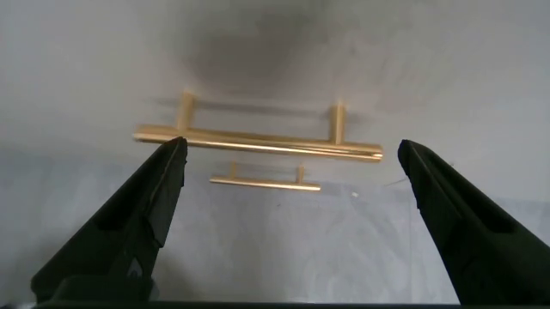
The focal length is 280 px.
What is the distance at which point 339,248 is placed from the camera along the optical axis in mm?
572

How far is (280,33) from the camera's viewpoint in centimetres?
12.0

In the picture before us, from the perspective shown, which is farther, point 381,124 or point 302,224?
point 302,224

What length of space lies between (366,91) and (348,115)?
3.7 centimetres

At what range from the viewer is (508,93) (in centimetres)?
15.6

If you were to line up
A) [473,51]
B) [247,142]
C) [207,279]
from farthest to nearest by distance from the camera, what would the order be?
[207,279] > [247,142] > [473,51]

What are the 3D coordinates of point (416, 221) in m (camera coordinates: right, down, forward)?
(0.292, 0.140, 0.572)

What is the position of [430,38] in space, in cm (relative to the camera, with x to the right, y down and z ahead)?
(6.5, -4.8, 11.6)

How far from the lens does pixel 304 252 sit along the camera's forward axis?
0.57 m

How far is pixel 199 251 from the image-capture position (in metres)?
0.57

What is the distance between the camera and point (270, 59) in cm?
14.0

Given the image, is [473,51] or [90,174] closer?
[473,51]

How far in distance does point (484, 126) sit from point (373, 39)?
141 mm

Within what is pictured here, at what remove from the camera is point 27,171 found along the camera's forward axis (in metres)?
0.58

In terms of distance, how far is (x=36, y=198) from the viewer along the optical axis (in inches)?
23.12

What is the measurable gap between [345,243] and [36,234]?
637mm

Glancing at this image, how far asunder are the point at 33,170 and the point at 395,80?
718 mm

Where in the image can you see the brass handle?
(258,144)
